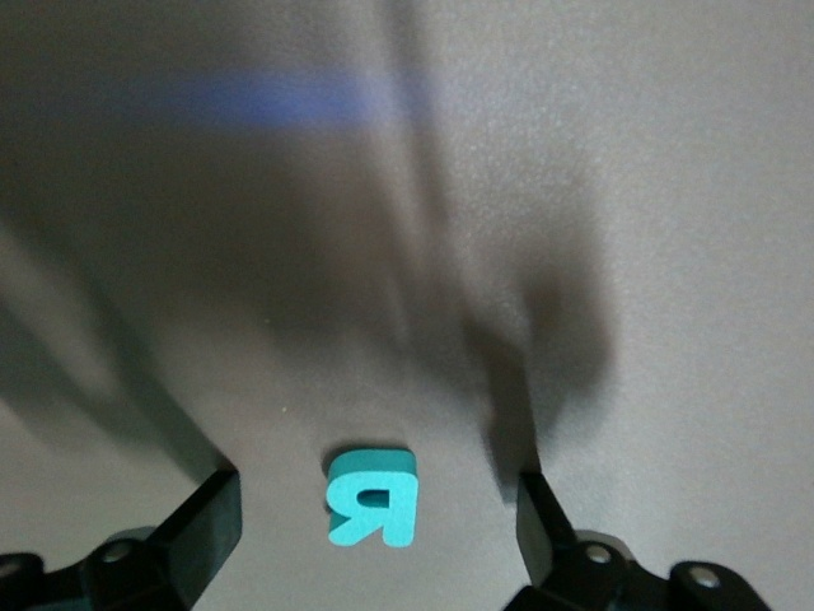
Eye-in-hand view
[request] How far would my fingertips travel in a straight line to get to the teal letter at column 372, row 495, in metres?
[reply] 0.025 m
